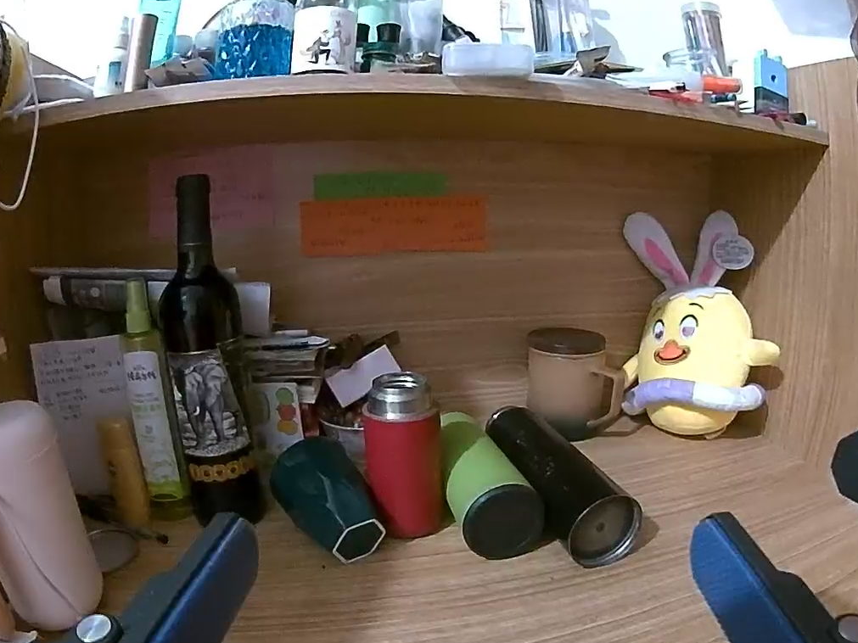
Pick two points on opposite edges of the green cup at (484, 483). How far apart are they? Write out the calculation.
Real size ≈ 5.8 cm
Edges: (447, 499), (516, 470)
Size in the image = √((516 - 447)² + (499 - 470)²) = 75 px
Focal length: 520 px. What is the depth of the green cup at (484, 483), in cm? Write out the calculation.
Depth = focal length · real size / size in the image = 520 · 5.8 / 75 = 40.2 cm
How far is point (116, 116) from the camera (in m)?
0.282
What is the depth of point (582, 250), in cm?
62.5
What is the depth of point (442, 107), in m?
0.380
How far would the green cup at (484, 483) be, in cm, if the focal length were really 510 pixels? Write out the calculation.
Depth = focal length · real size / size in the image = 510 · 5.8 / 75 = 39.4 cm
